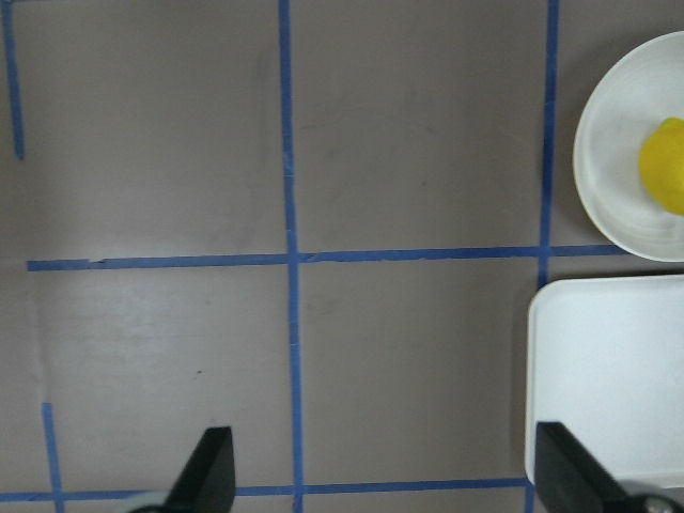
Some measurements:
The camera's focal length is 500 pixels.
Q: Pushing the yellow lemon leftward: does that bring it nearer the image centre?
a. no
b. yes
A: b
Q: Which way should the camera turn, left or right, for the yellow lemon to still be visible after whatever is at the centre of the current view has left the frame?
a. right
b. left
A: a
